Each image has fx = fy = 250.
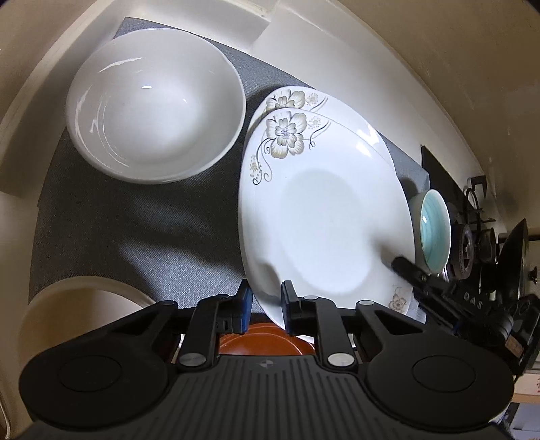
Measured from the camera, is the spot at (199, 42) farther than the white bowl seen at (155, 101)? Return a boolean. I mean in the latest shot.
False
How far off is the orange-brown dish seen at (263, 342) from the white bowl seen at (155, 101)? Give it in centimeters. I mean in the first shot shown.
22.1 centimeters
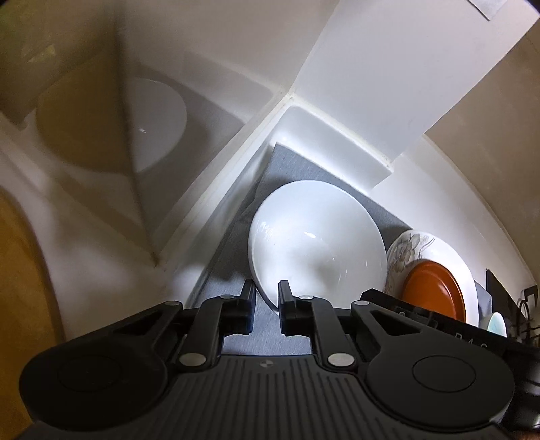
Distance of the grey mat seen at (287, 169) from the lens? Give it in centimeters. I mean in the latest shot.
Somewhere near 26.4 centimeters.
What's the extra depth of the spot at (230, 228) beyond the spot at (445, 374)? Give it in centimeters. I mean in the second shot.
Close to 18.1 centimeters.
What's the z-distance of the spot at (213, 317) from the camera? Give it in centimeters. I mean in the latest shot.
Approximately 8.6 centimeters.
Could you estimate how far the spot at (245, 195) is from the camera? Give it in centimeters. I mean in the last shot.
The camera is 24.1 centimeters from the spot at (245, 195).
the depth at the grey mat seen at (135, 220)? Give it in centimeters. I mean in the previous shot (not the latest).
I'd estimate 16.4 centimeters.
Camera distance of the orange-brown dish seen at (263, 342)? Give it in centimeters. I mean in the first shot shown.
It's about 20.5 centimeters away.
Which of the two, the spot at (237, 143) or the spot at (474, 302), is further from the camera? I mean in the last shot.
Probably the spot at (474, 302).
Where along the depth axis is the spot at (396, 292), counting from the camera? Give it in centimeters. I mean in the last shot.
24.4 centimeters.
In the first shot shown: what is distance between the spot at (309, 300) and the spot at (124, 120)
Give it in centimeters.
Somewhere around 18.0 centimeters.
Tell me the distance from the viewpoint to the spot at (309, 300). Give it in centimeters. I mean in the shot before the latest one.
10.2 centimeters from the camera.
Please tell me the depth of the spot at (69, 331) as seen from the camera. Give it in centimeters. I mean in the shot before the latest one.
Around 12.5 centimeters.
